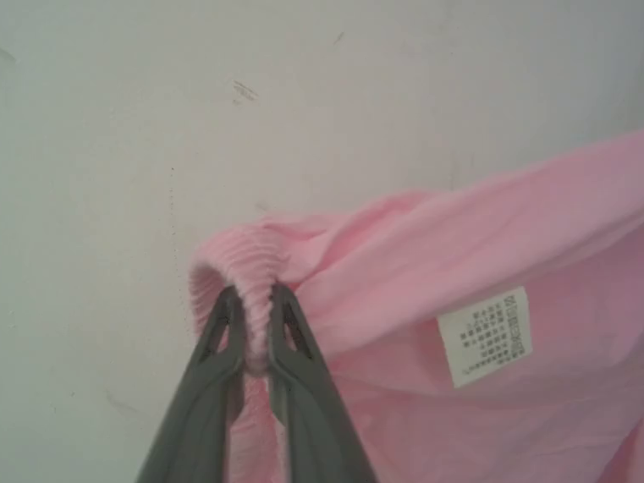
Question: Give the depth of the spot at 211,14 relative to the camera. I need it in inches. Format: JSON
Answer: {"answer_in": 9.0}

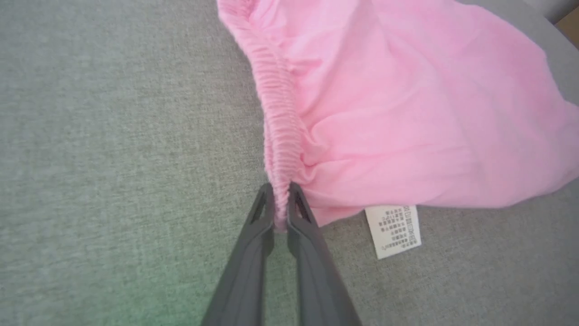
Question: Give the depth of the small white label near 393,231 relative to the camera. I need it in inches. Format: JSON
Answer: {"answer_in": 4.5}

